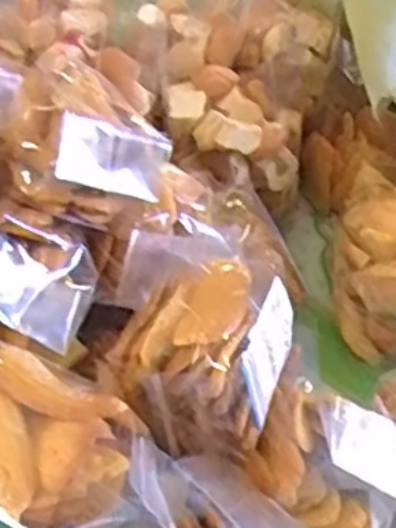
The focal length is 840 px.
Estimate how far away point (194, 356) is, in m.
0.46
